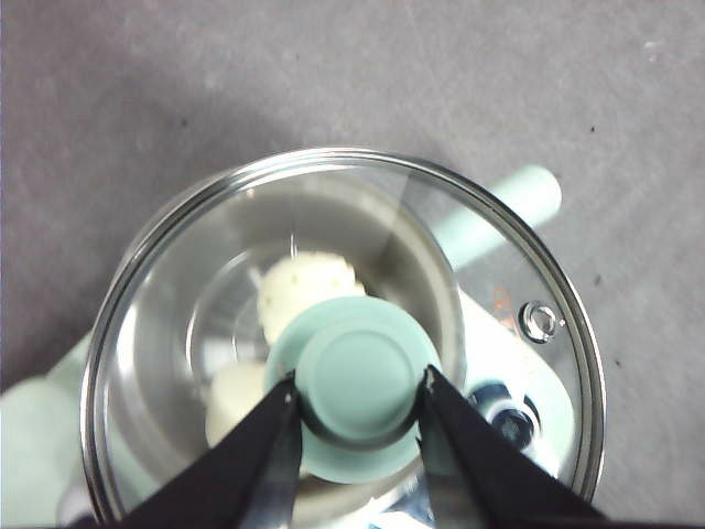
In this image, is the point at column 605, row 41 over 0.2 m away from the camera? Yes
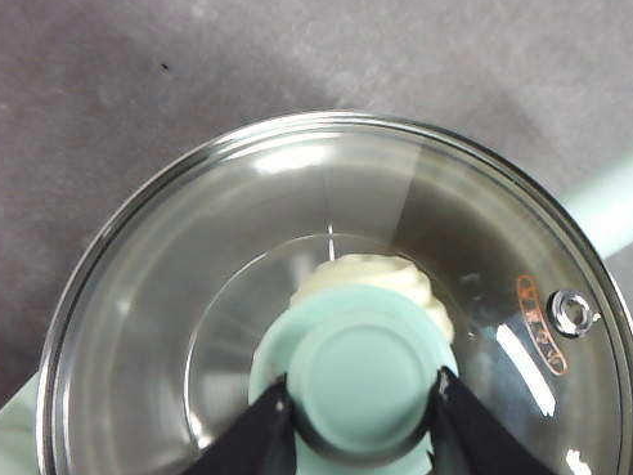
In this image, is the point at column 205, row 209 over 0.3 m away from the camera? No
